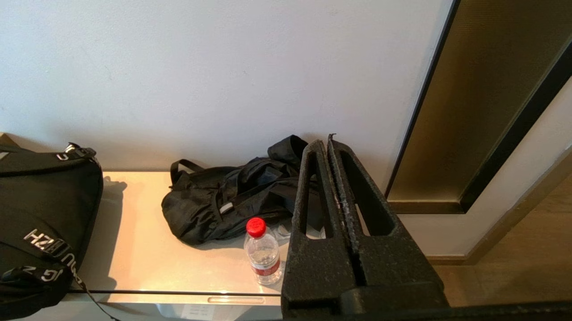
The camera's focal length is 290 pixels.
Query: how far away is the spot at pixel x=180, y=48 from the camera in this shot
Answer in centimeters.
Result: Maybe 56.0 cm.
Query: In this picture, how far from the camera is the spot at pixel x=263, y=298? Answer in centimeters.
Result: That's 59.3 cm.
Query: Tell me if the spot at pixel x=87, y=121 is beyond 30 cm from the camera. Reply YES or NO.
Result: YES
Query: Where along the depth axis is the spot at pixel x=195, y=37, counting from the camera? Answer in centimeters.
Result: Estimated at 54.2 cm.
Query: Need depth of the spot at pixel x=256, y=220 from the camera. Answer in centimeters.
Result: Roughly 46.9 cm.
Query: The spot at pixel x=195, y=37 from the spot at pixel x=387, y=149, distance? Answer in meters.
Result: Approximately 0.523 m.
